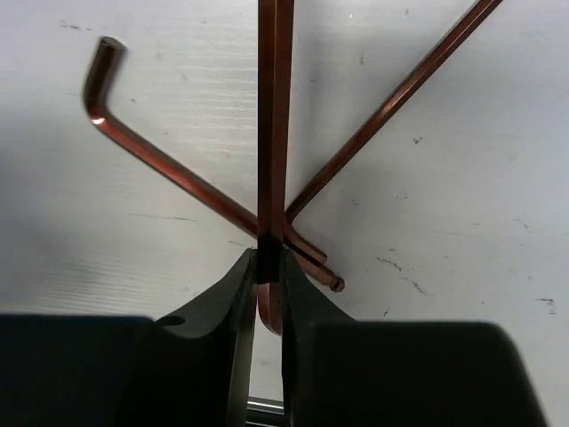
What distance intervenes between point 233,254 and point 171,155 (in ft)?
0.208

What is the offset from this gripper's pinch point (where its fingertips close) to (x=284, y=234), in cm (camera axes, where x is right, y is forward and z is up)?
(0.6, 2.9, 0.9)

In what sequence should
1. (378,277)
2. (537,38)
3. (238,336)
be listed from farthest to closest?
(378,277)
(537,38)
(238,336)

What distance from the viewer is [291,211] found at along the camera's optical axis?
17.3cm

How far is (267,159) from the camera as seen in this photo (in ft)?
0.398

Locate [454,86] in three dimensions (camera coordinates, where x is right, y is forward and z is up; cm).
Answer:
(6.7, 13.6, 5.2)

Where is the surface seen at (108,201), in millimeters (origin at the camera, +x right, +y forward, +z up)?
(-96, 189, 9)

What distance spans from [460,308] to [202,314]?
0.539 feet

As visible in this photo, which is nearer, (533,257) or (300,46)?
(300,46)

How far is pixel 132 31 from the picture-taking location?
14.2cm

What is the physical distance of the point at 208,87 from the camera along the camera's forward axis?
0.490ft

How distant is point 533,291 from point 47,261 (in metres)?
0.285

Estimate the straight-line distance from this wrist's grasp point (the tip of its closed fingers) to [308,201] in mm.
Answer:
36

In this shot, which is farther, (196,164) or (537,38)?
(196,164)

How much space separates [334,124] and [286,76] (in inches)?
1.72

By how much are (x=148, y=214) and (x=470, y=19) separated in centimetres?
17.0

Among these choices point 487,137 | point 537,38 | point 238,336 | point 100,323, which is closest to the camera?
point 100,323

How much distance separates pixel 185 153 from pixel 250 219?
0.045 meters

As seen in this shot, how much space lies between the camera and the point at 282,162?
12.5cm

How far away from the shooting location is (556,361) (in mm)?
203

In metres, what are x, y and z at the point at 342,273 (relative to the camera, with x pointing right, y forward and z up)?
(0.032, 0.192, -0.030)

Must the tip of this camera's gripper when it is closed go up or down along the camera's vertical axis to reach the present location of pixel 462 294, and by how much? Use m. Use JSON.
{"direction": "down", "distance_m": 0.025}

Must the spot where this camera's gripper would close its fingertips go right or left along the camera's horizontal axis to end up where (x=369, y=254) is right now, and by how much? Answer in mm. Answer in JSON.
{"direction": "right", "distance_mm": 51}

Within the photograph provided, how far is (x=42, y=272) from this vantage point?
0.226 meters

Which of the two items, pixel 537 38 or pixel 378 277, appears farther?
pixel 378 277

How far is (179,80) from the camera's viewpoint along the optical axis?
0.150 metres

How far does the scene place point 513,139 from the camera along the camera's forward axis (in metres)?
0.143
